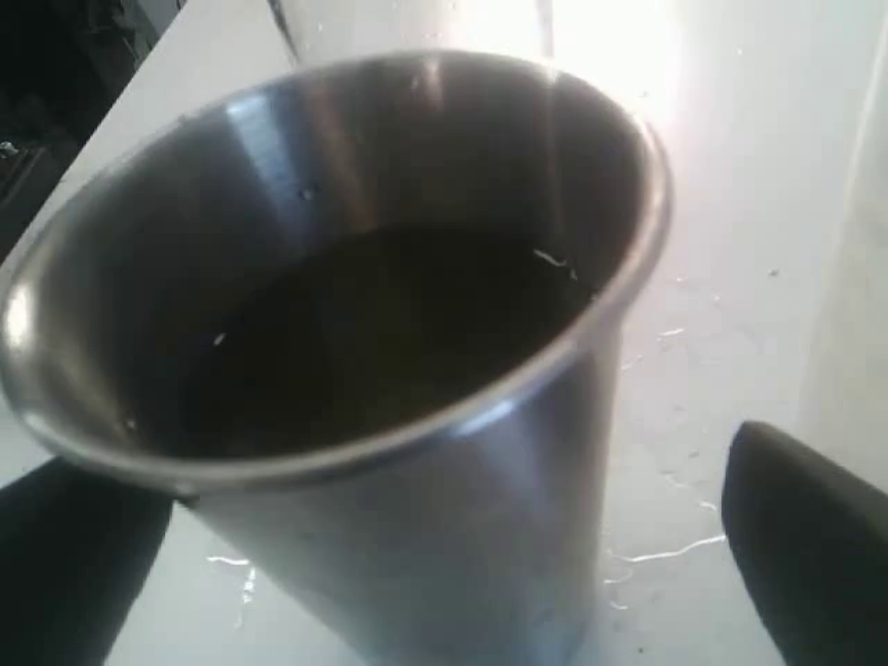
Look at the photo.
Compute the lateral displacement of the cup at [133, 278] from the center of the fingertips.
left by 53 mm

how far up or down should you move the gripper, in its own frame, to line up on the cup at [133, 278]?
up by 37 mm

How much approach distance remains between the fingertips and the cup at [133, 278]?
~10 mm

